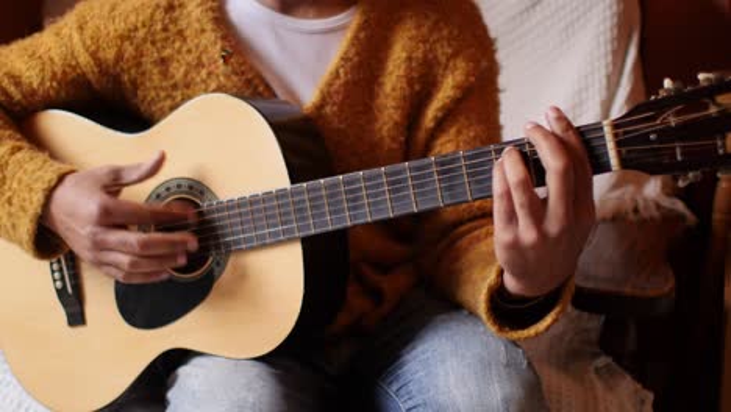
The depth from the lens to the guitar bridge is 1.73 m.
